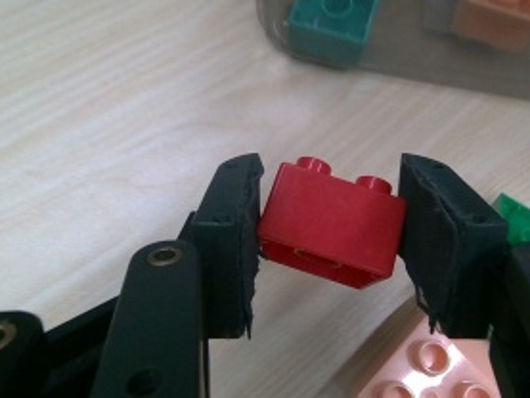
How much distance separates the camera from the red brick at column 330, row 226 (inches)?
Depth: 4 inches.

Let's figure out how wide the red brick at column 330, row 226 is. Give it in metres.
About 0.03 metres across.

